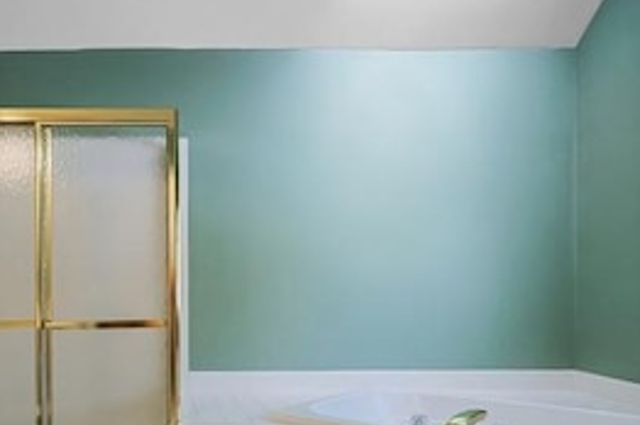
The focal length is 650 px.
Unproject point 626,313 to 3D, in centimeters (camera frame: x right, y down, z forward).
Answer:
(135, 50, 350)

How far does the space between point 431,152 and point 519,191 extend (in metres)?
0.50

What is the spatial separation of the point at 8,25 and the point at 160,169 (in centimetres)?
128

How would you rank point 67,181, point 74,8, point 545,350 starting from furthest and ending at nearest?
point 545,350
point 74,8
point 67,181

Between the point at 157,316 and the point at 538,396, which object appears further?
the point at 538,396

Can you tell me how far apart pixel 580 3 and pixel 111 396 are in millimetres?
2963

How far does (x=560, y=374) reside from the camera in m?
3.80

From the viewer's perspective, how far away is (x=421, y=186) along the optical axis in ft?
12.4

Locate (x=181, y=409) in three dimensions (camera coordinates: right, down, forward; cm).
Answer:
(-59, 84, 268)

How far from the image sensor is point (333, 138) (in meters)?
3.69

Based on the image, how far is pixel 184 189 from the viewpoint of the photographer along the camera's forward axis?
3.43 m

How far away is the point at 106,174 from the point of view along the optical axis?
8.82 ft

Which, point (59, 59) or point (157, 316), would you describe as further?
point (59, 59)

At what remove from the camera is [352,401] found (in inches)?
120

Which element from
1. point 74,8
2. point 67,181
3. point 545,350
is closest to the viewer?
point 67,181

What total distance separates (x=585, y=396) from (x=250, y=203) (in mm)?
1902

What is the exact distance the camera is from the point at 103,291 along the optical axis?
8.65 ft

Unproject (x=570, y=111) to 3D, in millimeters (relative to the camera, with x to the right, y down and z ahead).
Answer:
(1218, -494, 3983)

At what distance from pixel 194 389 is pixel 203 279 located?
583 mm

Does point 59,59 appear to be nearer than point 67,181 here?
No

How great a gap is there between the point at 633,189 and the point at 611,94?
1.63 feet

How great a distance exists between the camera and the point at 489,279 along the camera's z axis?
3.79 metres

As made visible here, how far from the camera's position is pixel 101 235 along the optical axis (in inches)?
104
